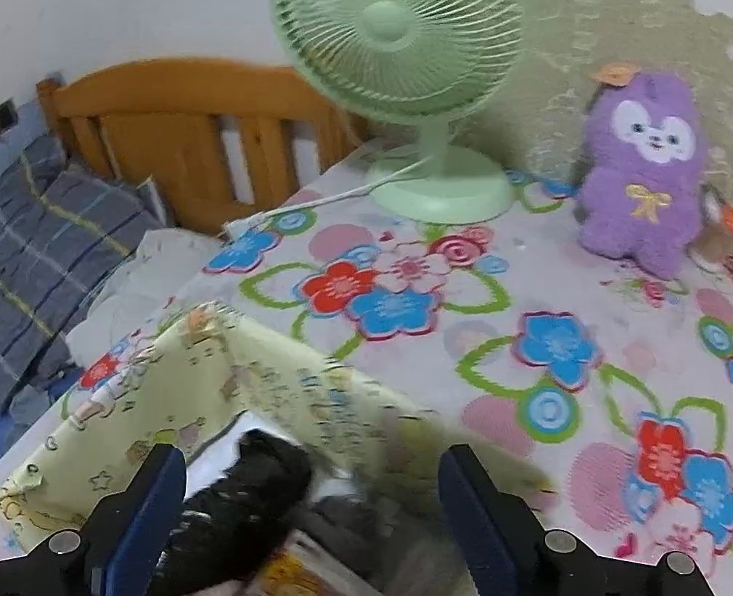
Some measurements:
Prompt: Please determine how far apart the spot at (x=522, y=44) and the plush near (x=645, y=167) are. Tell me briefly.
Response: Estimated: 0.174 meters.

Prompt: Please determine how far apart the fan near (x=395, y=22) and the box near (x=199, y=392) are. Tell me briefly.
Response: Estimated: 0.296 meters.

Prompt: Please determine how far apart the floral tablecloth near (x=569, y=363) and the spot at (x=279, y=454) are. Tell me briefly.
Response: Estimated: 0.238 meters.

